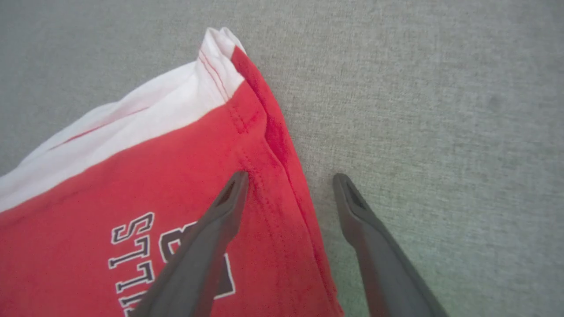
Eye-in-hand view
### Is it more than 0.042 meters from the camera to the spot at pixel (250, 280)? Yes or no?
yes

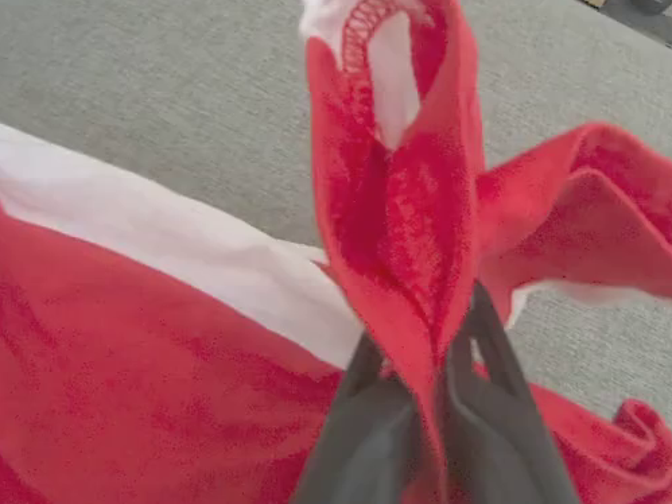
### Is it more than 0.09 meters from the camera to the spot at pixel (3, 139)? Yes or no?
yes

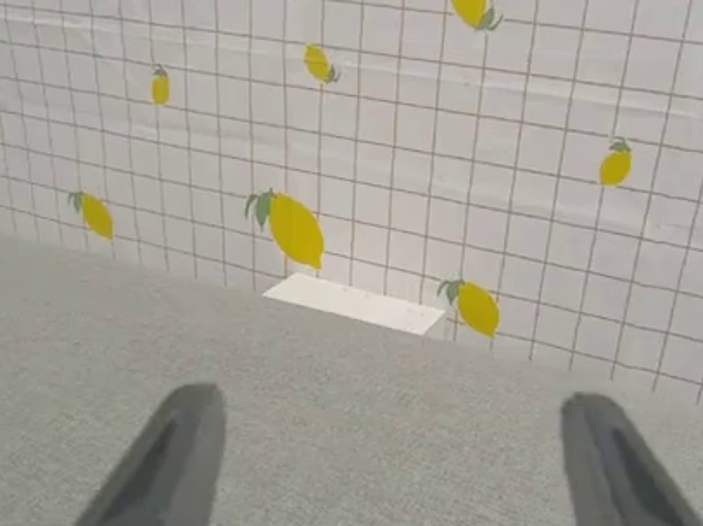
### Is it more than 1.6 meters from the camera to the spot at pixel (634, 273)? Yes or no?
no

